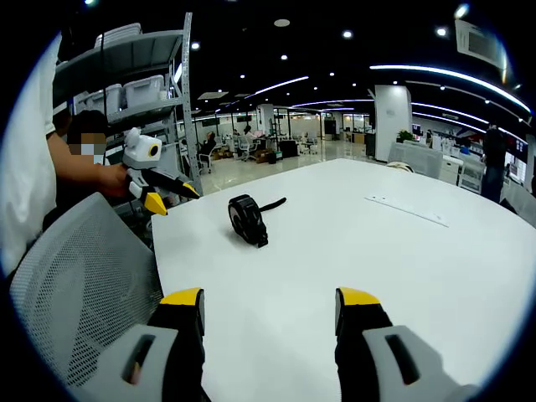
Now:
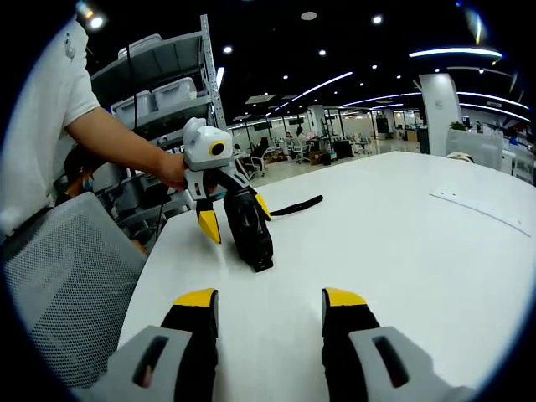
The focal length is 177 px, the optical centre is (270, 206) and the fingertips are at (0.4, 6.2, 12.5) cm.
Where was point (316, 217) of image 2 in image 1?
[281, 218]
